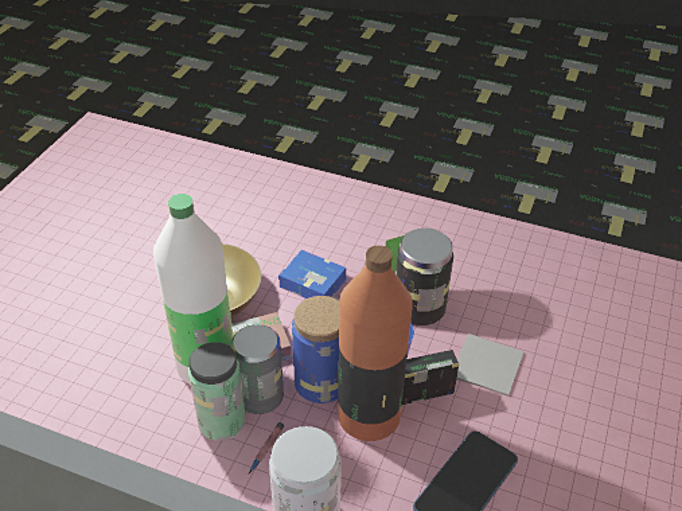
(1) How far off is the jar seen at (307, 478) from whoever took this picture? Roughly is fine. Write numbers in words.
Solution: Ninety-one centimetres.
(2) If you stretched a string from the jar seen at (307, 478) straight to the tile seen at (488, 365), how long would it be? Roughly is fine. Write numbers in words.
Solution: Forty-one centimetres.
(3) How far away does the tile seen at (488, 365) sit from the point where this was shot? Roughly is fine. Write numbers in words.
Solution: One hundred twenty-one centimetres.
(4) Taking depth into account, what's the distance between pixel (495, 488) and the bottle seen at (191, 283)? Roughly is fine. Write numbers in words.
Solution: Forty-seven centimetres.
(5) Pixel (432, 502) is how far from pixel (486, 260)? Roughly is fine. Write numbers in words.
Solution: Forty-seven centimetres.
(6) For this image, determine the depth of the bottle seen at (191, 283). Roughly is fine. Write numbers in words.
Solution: One hundred three centimetres.
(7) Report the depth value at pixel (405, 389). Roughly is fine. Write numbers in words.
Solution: One hundred fourteen centimetres.
